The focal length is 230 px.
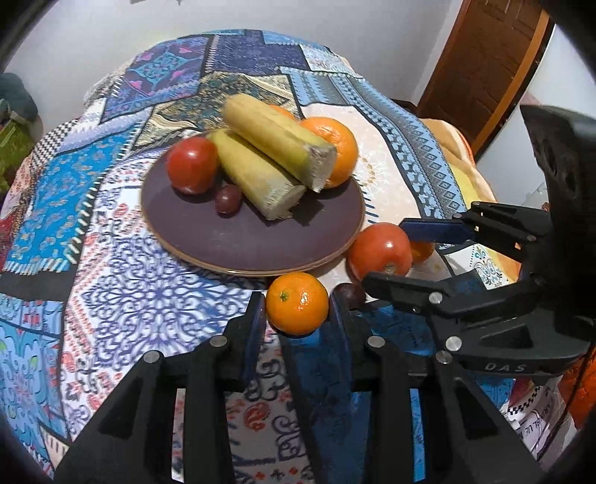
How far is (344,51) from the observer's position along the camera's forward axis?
3.801 ft

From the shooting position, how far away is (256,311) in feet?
0.334

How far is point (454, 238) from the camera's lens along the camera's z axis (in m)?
0.137

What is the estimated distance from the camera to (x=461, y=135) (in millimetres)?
276

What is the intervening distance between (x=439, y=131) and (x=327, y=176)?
0.839ft

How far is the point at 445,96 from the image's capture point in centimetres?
139.9

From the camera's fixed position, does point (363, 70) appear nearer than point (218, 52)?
No

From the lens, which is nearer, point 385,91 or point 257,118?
point 257,118

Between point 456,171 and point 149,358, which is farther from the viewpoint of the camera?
point 456,171

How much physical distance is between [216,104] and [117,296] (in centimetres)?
27.4

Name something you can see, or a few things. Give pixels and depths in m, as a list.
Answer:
- mandarin (297, 303): 0.111 m

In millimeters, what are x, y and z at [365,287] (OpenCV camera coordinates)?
(40, 28, 131)

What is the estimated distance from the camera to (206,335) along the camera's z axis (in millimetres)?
119

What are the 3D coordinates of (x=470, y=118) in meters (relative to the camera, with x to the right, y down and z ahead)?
(1.392, -0.991, 1.271)

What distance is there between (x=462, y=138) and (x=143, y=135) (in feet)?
1.555

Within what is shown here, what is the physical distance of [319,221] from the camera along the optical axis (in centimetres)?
18.6

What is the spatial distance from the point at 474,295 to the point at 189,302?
0.516 feet

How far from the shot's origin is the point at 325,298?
0.385 ft
